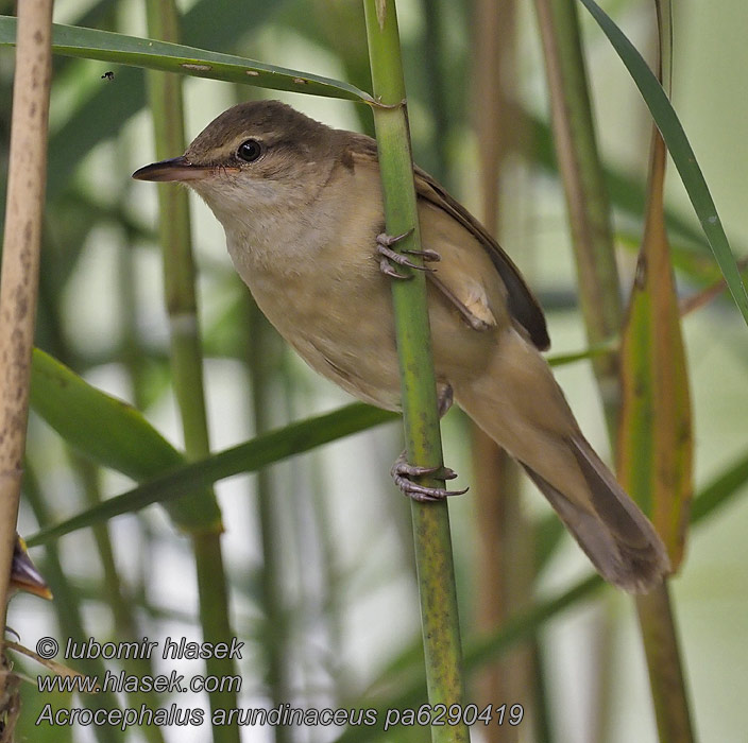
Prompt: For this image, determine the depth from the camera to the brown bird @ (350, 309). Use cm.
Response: 38.0 cm

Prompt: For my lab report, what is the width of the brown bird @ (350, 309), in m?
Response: 0.053 m

